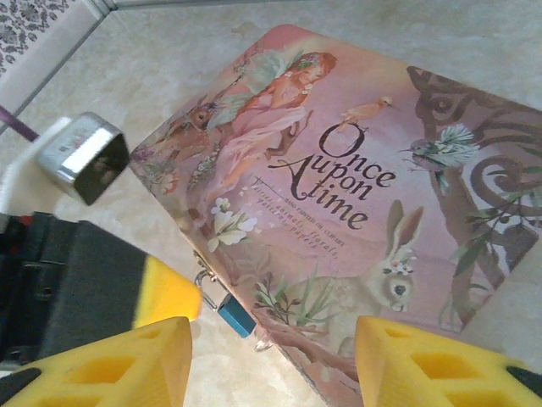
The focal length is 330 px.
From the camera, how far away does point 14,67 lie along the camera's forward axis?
60.8 cm

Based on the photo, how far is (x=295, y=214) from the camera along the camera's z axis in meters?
0.19

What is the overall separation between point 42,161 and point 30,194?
0.02m

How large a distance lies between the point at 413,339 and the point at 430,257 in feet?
0.28

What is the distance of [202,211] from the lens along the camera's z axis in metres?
0.21

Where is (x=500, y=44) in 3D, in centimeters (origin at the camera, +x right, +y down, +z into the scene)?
(20.9, -14.8, 30.1)

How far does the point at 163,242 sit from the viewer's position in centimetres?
32.2

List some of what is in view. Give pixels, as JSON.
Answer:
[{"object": "padlock", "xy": [235, 315]}]

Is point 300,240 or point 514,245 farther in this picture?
point 300,240

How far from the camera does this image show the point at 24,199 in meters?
0.17

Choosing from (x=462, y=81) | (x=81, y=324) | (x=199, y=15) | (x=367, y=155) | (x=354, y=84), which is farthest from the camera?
(x=199, y=15)

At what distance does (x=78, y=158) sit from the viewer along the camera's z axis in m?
0.17

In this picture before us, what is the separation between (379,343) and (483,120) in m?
0.15

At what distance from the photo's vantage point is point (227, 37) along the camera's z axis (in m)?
0.46

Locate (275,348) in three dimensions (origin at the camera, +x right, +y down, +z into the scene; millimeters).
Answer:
(3, 102, 239)

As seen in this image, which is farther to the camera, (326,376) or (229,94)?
(229,94)

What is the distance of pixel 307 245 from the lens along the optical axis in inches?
6.94

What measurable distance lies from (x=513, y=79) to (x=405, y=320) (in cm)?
25.6
